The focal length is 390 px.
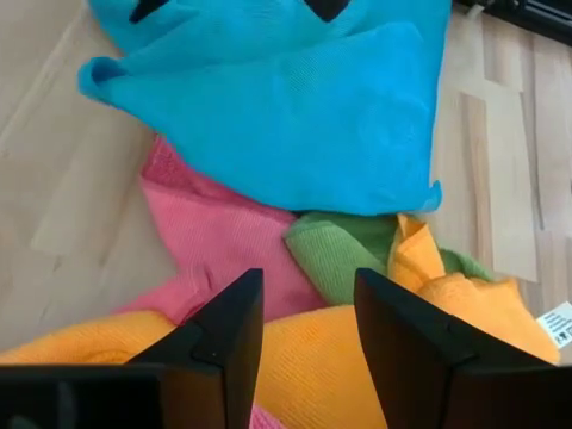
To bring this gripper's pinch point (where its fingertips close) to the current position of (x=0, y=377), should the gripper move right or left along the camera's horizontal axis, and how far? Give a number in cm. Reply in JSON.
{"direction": "left", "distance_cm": 3.4}

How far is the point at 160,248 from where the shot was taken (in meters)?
0.248

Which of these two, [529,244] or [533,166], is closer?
[529,244]

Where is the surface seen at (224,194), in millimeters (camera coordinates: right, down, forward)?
(-41, -13, 259)

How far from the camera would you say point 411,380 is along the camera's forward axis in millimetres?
73

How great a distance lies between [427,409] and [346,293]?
15.5 centimetres

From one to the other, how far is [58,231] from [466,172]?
0.321 meters

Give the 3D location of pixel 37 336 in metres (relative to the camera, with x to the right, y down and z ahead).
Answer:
(-0.139, 0.069, 0.212)

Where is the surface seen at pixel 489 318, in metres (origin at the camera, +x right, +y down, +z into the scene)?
(0.110, 0.057, 0.210)

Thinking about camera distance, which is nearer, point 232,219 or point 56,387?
point 56,387

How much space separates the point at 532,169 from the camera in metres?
0.362

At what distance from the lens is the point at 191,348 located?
0.202 feet

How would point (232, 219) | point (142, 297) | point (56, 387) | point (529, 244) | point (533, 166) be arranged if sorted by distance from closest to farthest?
point (56, 387), point (142, 297), point (232, 219), point (529, 244), point (533, 166)

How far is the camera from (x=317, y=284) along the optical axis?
23.0 cm

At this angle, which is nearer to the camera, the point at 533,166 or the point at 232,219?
the point at 232,219

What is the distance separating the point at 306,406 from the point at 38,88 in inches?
10.72

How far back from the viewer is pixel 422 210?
0.295 meters

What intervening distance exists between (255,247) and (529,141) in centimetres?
30.2

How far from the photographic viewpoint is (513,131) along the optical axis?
37.5cm

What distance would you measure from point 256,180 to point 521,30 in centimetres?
39.4

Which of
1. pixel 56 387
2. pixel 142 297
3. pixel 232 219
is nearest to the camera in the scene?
pixel 56 387

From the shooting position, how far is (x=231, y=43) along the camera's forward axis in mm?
260

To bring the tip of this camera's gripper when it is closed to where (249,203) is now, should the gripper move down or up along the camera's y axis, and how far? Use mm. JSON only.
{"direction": "up", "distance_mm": 27}

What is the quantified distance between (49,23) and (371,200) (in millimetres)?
277

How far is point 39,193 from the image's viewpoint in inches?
9.51

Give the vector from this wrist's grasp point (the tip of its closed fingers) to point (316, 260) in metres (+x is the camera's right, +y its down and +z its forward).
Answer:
(0.010, 0.008, 0.122)

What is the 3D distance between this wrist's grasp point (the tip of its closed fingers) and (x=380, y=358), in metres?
0.029
